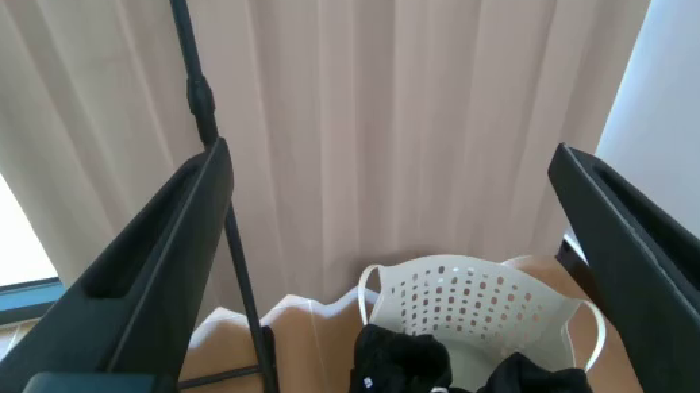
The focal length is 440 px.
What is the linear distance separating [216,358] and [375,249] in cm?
53.5

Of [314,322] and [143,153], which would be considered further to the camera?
[314,322]

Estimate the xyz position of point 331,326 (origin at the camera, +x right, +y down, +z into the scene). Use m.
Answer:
(-0.051, 0.385, 1.311)

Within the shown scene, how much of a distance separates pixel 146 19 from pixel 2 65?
0.27 metres

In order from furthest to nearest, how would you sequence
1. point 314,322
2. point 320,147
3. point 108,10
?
point 314,322, point 320,147, point 108,10

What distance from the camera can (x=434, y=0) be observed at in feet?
2.89

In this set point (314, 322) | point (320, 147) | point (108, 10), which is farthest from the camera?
point (314, 322)

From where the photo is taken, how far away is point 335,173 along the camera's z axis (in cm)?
105.8

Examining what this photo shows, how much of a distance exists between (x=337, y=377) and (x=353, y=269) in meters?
0.30

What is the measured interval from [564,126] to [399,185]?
502mm

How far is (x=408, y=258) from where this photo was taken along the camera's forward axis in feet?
4.29

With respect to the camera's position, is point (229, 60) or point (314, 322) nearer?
point (229, 60)

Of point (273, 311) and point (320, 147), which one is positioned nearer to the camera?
point (320, 147)

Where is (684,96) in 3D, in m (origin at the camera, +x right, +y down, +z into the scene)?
(0.761, -0.227, 0.953)

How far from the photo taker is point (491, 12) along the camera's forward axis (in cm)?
92.2

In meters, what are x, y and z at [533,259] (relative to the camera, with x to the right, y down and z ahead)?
(0.632, 0.219, 1.488)

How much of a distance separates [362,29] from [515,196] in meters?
0.70

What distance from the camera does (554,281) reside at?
1420 mm

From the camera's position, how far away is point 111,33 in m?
0.80

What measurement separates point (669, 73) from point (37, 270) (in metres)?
1.79

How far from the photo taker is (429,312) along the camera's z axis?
3.796 feet

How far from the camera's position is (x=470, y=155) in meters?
1.14

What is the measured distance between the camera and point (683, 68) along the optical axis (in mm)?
946
